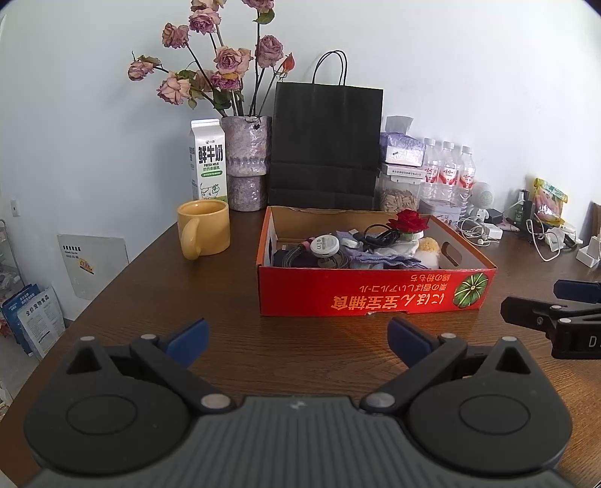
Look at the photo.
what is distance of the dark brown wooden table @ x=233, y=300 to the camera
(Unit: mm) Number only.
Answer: 366
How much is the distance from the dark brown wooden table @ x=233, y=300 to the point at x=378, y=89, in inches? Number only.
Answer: 21.2
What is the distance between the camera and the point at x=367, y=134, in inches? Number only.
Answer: 23.4
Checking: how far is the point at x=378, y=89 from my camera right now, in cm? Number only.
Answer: 54.3
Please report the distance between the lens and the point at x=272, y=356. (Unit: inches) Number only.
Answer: 11.0
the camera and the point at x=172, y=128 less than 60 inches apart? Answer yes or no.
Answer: Yes.
